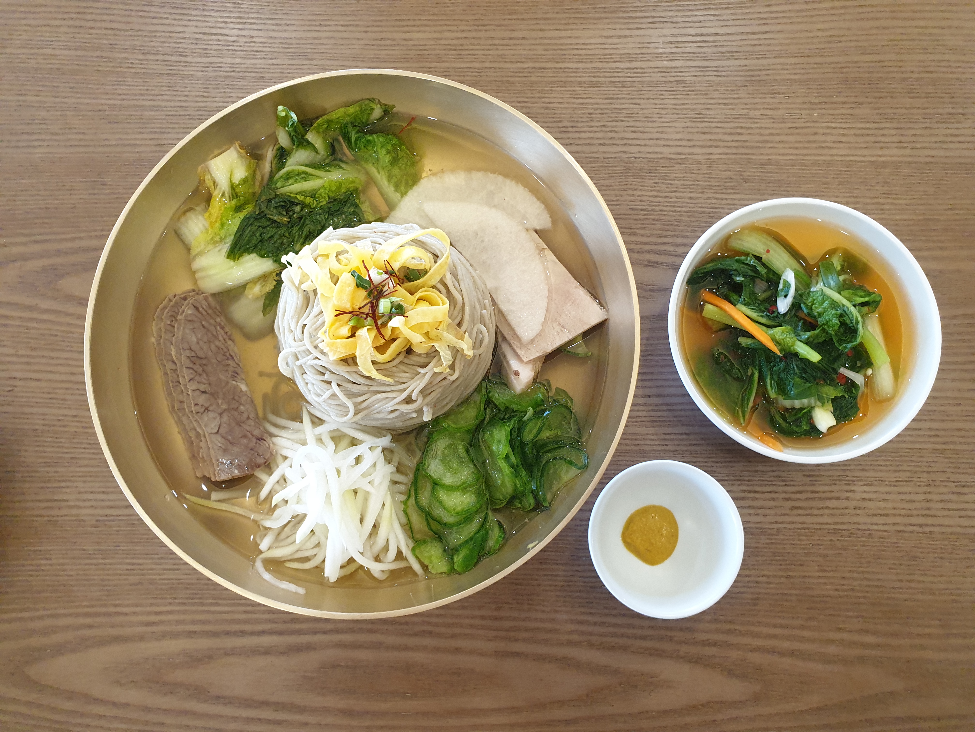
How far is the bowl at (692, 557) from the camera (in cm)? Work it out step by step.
Endpoints: (666, 459), (666, 618)
True size ≈ 7.7 cm
Size in the image = 618 - 459 = 159 px
Focal length ≈ 730 px
Distance = focal length × true size / size in the image = 730 × 7.7 / 159 = 35.4 cm
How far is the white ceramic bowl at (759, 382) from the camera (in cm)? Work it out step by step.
Endpoints: (667, 329), (940, 329)
True size ≈ 13.4 cm
Size in the image = 940 - 667 = 273 px
Distance = focal length × true size / size in the image = 730 × 13.4 / 273 = 35.8 cm
